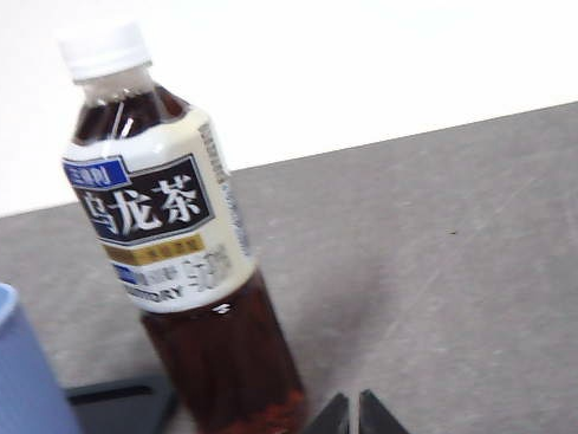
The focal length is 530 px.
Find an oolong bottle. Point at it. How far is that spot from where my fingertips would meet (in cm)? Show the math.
Where the fingertips would meet: pixel (355, 409), depth ≈ 12.3 cm
Oolong bottle: pixel (189, 253), depth ≈ 23.0 cm
Ahead = object depth - fingertip depth = 23.0 - 12.3 = 10.7 cm
Right of the fingertips ≈ -7.0 cm
Down from the fingertips ≈ -4.2 cm
Straight-line distance = sqrt(ahead^2 + right^2 + down^2) = sqrt(10.7^2 + (-7.0)^2 + (-4.2)^2) = 13.5 cm
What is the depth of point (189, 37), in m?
0.613
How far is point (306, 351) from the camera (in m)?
0.348
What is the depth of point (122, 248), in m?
0.225
